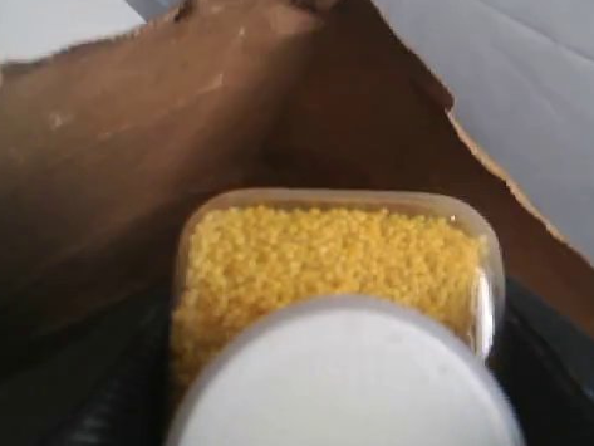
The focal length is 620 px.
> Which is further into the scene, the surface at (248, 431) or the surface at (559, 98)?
The surface at (559, 98)
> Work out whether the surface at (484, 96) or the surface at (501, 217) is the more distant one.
The surface at (484, 96)
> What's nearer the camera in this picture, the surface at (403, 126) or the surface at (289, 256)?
The surface at (289, 256)
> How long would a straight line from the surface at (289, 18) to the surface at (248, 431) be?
About 17.2cm
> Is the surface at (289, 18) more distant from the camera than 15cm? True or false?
True
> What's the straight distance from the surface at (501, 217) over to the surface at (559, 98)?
About 45.3cm
